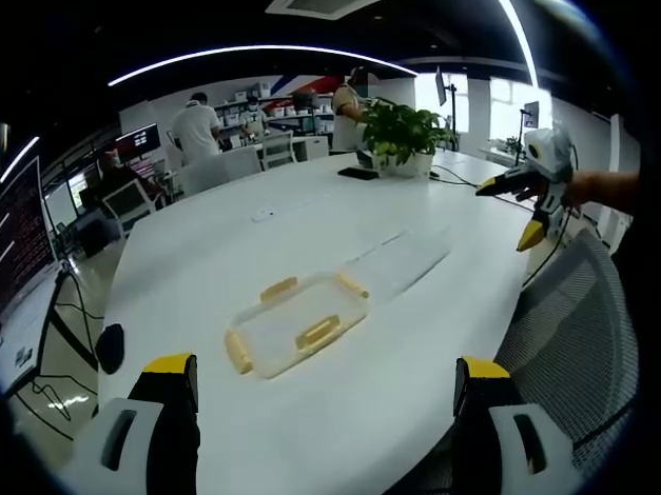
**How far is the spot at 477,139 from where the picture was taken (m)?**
The camera is 3.727m from the spot at 477,139.

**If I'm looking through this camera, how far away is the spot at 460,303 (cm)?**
Maybe 28.5cm.

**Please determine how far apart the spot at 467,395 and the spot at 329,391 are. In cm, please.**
Straight line: 17.5cm.

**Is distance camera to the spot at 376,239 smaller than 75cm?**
Yes.

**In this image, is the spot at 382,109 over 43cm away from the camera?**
Yes.

